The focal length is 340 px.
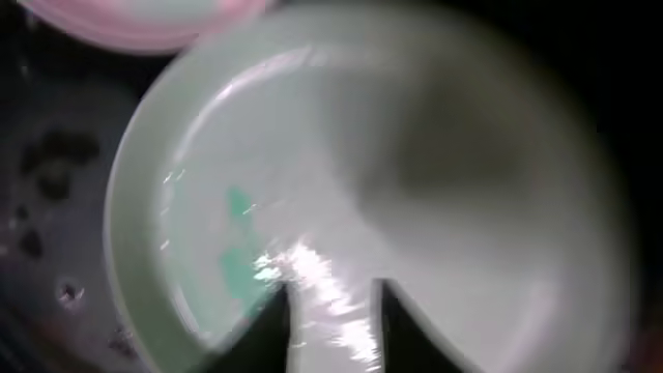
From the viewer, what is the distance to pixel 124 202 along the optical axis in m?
0.152

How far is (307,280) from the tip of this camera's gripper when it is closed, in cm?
4.6

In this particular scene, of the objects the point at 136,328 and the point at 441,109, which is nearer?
the point at 441,109

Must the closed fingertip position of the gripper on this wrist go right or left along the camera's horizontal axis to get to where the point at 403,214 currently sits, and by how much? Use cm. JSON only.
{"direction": "right", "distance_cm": 2.9}

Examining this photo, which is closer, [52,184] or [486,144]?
[486,144]

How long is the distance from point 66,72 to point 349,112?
127mm

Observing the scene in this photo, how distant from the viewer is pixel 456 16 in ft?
0.361

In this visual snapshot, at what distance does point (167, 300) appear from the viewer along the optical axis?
0.518 feet

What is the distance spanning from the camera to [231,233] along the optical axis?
144 millimetres

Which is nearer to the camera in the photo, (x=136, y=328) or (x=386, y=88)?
(x=386, y=88)

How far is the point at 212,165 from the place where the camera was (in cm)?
14.0

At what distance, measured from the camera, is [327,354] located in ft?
0.466

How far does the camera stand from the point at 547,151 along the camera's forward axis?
11.4 centimetres

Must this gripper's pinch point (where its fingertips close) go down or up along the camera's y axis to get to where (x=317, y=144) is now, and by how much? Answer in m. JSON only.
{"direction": "up", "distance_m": 0.050}

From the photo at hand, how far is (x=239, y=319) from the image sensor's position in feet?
0.494

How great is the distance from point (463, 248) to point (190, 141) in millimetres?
117

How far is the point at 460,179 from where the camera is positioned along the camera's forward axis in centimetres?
12.1

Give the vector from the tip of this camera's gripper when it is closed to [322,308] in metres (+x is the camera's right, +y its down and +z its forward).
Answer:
(-0.002, 0.016, 0.045)

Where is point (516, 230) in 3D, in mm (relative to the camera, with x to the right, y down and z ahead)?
(68, 16, 121)

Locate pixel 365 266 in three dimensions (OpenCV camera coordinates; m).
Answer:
(0.015, 0.033, 0.134)

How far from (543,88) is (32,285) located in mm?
252

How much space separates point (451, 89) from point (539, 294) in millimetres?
82

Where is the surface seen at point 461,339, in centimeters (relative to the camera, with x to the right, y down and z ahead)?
(5.2, 6.1, 13.2)

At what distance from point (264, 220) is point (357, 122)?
5.5cm

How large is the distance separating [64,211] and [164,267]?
0.059 metres
